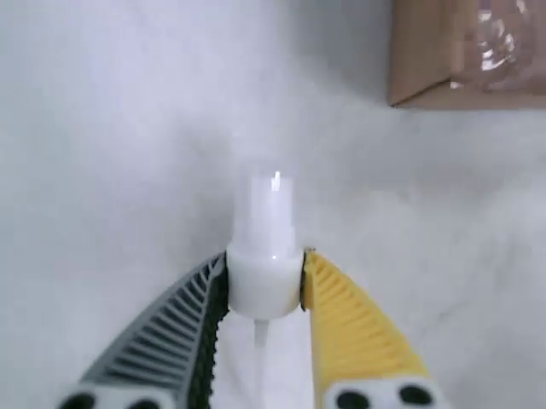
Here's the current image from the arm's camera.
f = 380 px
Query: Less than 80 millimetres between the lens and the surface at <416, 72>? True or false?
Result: False
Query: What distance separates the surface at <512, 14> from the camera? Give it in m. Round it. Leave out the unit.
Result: 0.09
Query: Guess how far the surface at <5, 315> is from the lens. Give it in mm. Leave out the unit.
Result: 160
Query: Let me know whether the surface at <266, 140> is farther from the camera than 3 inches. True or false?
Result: True
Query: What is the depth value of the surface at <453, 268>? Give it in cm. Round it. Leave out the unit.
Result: 15
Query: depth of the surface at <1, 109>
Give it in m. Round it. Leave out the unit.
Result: 0.15
